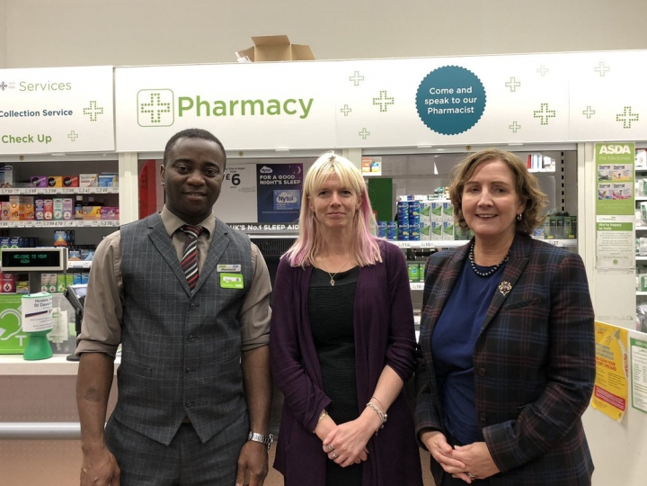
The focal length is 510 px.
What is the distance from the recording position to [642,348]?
5.94 feet

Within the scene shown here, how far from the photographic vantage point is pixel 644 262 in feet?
15.2

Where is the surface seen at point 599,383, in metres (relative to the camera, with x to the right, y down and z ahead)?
(1.13, 0.58, 2.08)

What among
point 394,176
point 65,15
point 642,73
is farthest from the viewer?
point 65,15

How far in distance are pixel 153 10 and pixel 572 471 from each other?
6.50m

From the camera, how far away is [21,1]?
6243mm

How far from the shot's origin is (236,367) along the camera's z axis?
152 cm

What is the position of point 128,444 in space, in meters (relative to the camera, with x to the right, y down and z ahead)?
(-0.55, 0.56, 1.43)

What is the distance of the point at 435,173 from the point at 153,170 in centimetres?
245

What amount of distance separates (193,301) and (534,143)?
10.1 feet

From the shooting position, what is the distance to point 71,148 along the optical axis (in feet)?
12.9

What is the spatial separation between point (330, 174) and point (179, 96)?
272 centimetres

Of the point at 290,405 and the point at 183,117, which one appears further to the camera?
the point at 183,117

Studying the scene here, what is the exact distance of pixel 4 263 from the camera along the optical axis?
89.3 inches

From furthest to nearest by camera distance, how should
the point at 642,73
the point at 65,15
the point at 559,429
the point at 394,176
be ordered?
the point at 65,15 → the point at 394,176 → the point at 642,73 → the point at 559,429

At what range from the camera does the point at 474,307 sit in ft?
4.57

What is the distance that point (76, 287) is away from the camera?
211 centimetres

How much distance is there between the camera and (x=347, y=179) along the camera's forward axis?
4.99ft

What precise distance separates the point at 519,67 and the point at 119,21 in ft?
15.8

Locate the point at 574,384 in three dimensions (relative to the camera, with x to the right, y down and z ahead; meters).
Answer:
(0.62, 0.35, 1.26)

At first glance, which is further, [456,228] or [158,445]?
[456,228]

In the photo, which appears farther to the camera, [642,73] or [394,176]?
[394,176]

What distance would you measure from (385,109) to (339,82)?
0.40 meters
